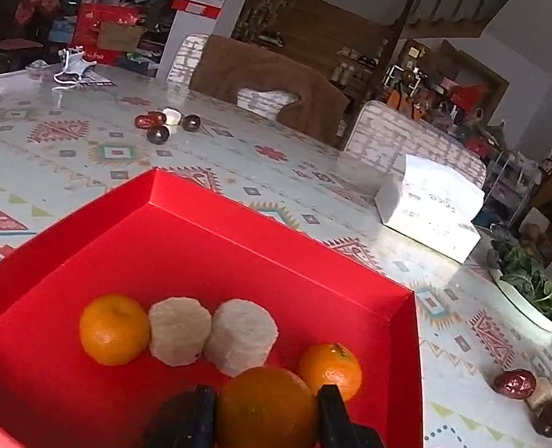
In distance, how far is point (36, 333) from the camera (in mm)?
159

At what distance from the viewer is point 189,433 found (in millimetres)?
84

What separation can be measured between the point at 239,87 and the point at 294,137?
1.035 feet

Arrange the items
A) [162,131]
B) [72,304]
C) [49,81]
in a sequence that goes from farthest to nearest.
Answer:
[49,81] > [162,131] > [72,304]

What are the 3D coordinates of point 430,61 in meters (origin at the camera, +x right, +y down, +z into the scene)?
(1.319, -1.472, 2.865)

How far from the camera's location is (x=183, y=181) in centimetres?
29.2

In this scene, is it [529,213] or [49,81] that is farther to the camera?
[529,213]

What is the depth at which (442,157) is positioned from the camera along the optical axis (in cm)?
94.7

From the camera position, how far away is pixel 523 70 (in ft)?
12.336

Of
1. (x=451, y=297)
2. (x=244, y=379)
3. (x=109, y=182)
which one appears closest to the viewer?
(x=244, y=379)

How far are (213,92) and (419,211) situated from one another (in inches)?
26.11

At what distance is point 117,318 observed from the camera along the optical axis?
156mm

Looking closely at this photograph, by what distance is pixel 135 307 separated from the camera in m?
0.166

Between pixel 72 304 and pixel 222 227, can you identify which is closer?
pixel 72 304

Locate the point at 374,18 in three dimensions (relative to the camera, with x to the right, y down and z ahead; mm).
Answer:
(1215, -2653, 4118)

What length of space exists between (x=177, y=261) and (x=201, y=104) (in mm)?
511

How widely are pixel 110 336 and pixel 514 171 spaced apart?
427.5 centimetres

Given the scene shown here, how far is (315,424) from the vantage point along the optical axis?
0.099 meters

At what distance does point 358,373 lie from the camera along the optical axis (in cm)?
18.8

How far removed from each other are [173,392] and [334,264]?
16.3cm

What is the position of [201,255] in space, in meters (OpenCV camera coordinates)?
(-0.055, 0.022, 0.270)

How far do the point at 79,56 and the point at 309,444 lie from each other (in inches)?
32.36

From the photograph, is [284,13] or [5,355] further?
[284,13]
